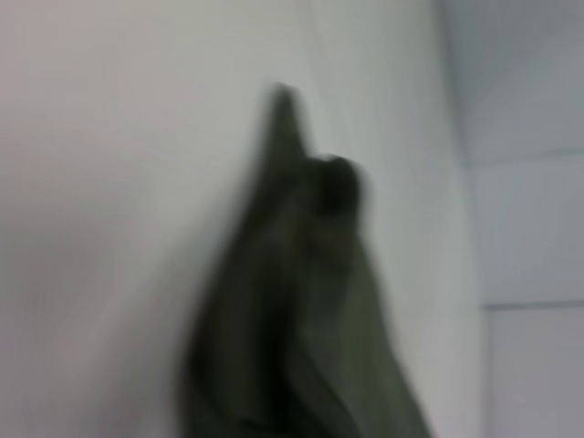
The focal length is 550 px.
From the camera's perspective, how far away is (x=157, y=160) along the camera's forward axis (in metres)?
0.198

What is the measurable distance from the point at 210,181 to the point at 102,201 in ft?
0.219

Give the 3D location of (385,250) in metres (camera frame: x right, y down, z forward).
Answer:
(0.091, 0.025, 0.505)

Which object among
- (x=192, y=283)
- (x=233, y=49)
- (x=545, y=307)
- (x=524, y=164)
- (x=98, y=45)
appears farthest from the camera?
(x=545, y=307)

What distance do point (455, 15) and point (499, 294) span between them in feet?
2.095

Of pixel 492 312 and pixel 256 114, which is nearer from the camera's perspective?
pixel 256 114

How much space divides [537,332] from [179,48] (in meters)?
1.143

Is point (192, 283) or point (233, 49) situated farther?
point (233, 49)

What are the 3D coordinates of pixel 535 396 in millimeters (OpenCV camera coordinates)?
(476, 332, 1071)

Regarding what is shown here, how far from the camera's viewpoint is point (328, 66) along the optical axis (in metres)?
0.399

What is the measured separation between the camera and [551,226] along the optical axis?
108.7cm

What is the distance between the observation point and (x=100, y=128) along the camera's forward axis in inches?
6.76

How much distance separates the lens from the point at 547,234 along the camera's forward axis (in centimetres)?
110.0

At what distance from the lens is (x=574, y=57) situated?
864 mm

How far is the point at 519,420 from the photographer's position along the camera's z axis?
1046 millimetres

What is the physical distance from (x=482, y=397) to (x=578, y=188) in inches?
17.14

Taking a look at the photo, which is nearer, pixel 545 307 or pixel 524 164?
pixel 524 164

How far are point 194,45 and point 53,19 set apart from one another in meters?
0.079

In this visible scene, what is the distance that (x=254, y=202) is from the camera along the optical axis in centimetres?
26.2

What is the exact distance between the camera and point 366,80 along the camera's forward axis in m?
0.500

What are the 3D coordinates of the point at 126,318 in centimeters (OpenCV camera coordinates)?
(-5.0, 3.0, 17.4)

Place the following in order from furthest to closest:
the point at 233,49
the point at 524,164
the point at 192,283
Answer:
the point at 524,164 → the point at 233,49 → the point at 192,283
